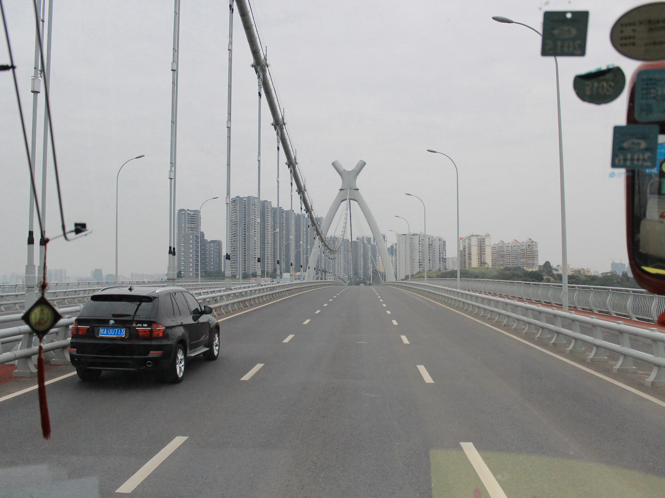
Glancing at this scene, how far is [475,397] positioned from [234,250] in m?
51.6

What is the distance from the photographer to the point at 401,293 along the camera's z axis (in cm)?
5113

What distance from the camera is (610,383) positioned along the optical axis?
9.08 m

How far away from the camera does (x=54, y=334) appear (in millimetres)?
10960

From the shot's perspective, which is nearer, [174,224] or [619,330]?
[619,330]

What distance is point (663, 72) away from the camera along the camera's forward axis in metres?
1.71

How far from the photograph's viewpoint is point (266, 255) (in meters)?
66.2

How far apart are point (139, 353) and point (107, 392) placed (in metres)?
0.72

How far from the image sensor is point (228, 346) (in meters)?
14.0

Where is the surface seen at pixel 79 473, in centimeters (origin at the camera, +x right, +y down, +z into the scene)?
(-224, 199, 477)

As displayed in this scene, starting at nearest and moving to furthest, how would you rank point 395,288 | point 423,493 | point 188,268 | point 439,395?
point 423,493 → point 439,395 → point 188,268 → point 395,288

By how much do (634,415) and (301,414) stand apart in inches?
168

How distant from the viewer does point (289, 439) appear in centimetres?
592

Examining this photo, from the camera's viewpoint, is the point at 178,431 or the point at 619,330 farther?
the point at 619,330

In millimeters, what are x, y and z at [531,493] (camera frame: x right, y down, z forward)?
(1613, 1982, 4365)

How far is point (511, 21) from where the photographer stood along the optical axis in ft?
7.49

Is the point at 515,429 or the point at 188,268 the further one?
the point at 188,268

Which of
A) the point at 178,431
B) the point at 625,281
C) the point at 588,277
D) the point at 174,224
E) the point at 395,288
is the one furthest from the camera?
the point at 395,288

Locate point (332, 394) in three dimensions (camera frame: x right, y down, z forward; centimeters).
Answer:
(0, 223, 825)

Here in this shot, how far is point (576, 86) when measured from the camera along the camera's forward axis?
192 cm

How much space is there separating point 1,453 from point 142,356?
3247 millimetres

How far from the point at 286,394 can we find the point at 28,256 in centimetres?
893

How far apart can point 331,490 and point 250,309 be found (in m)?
24.2
